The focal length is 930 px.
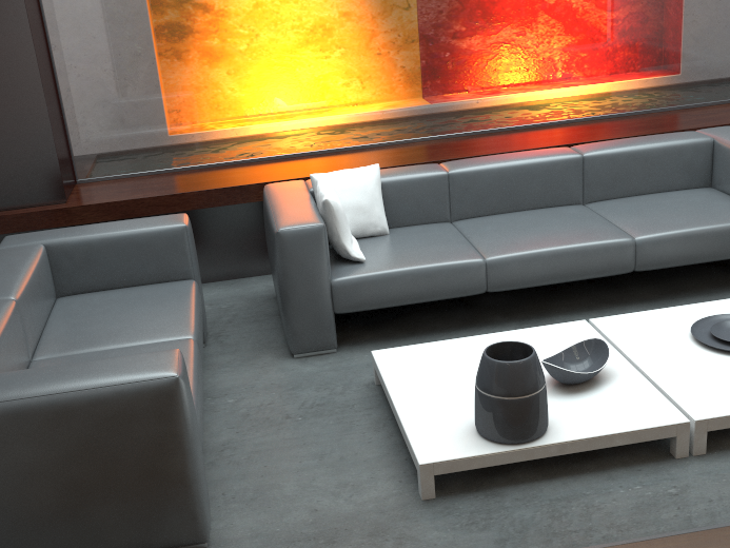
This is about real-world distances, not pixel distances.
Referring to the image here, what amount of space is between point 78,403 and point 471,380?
163cm

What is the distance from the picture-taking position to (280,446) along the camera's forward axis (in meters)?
3.74

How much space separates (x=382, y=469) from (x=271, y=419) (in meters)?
0.66

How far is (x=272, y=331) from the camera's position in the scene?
4869 mm

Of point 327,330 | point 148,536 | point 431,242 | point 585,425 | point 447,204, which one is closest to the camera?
point 148,536

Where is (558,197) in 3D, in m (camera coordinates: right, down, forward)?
(1.07, -0.42, 5.19)

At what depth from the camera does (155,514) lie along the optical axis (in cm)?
302

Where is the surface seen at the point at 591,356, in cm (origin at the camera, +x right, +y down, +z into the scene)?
(92, 34, 380)

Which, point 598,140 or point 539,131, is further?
point 539,131

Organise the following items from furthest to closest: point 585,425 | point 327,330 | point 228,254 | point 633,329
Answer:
point 228,254 > point 327,330 > point 633,329 > point 585,425

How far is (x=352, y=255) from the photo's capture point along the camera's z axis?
14.9ft

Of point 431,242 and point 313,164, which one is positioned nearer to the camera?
point 431,242

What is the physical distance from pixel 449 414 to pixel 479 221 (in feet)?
5.65

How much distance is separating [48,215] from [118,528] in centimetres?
273

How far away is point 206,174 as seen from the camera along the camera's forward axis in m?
5.75

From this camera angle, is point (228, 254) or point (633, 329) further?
point (228, 254)

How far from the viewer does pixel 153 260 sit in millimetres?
4540

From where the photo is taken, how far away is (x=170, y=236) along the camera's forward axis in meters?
4.52

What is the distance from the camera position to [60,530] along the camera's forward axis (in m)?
2.98

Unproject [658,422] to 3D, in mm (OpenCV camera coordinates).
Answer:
(1063, 536, 3379)

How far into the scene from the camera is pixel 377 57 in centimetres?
587

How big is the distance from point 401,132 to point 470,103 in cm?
48

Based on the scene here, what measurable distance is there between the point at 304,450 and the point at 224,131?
109 inches
